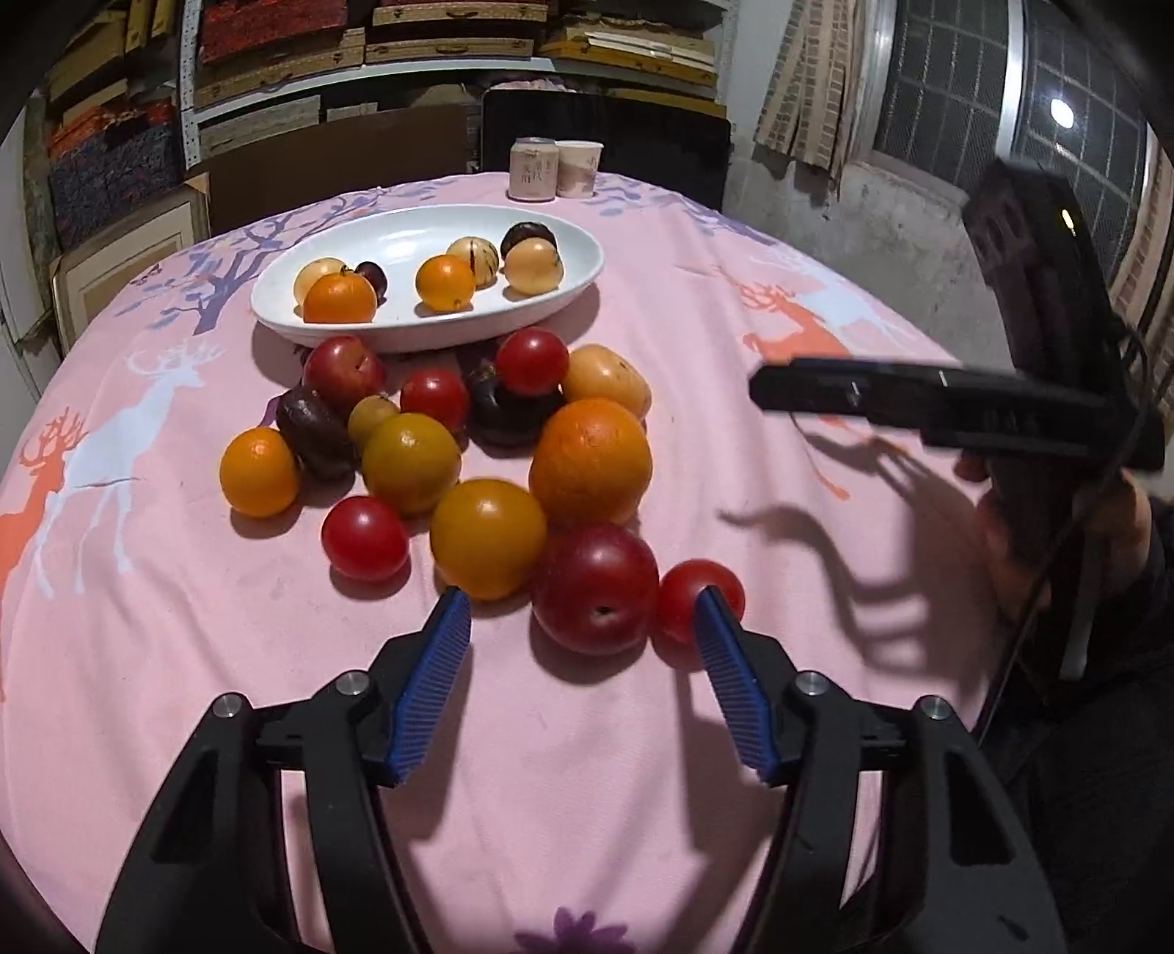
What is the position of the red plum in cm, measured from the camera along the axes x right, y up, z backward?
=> (0.3, -2.7, -11.8)
